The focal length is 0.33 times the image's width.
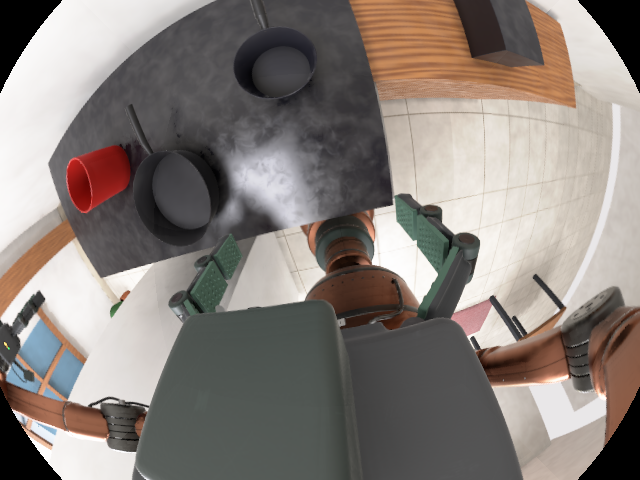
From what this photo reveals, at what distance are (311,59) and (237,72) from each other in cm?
15.1

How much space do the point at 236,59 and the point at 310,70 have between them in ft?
0.522

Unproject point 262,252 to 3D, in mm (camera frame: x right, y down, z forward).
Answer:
(-361, 78, 1298)

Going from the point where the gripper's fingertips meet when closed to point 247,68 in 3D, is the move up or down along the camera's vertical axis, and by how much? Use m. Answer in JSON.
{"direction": "up", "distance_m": 0.356}

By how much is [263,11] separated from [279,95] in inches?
7.95

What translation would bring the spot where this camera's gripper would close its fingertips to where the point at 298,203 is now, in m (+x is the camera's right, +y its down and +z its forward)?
(-0.049, -0.082, 0.361)

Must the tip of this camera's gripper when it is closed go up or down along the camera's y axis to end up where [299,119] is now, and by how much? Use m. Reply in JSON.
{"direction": "up", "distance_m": 0.262}

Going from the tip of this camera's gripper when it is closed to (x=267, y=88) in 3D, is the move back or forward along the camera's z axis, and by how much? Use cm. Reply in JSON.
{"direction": "forward", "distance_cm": 20.8}

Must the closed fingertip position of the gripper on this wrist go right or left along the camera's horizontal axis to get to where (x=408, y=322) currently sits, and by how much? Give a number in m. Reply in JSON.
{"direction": "right", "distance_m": 0.031}

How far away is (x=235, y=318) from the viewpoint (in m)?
0.033

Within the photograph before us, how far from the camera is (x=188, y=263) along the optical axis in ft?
3.883

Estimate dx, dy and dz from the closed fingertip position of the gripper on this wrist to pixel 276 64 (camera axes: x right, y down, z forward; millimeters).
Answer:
(-91, -378, 178)

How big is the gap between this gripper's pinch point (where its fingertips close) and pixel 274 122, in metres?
0.376

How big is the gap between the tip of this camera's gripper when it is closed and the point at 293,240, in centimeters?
151.9

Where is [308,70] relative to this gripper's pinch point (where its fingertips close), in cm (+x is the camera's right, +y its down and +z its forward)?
(-2.0, -36.2, 19.0)

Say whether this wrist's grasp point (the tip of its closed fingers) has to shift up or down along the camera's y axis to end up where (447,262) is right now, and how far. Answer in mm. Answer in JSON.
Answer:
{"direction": "down", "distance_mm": 21}

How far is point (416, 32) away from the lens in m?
0.322

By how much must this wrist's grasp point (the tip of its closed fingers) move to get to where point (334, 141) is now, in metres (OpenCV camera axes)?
(0.039, -0.218, 0.283)

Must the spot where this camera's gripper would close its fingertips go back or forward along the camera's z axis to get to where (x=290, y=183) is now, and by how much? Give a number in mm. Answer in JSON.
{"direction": "forward", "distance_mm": 333}

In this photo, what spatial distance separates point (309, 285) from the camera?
192.7cm
